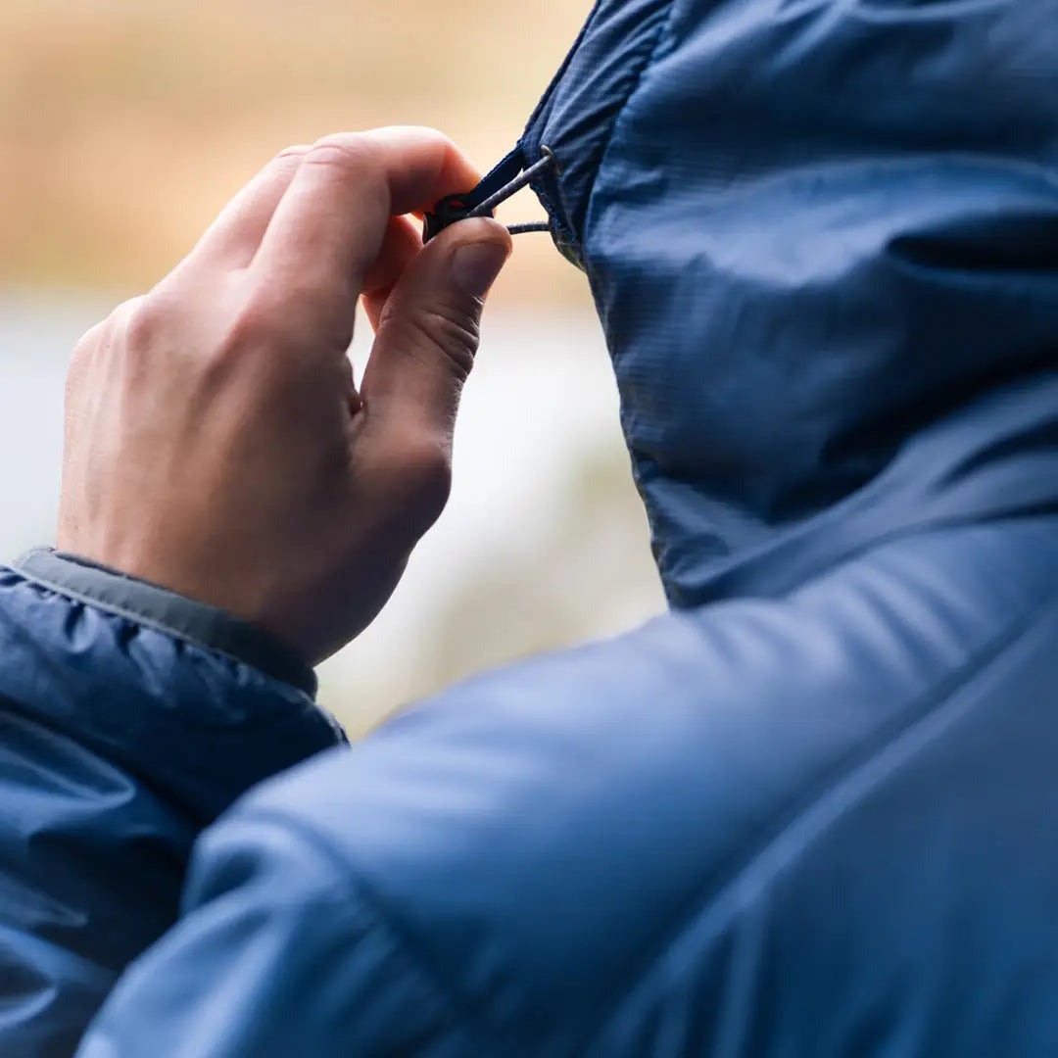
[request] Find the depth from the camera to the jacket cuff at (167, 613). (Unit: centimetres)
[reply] 54.0cm
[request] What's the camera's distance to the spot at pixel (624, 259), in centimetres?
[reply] 50.8cm
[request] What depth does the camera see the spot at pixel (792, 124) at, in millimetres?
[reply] 485mm
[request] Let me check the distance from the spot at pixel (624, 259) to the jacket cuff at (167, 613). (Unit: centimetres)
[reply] 16.0cm
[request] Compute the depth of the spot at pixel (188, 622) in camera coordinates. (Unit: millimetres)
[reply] 539mm
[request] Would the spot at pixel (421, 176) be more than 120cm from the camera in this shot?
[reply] no
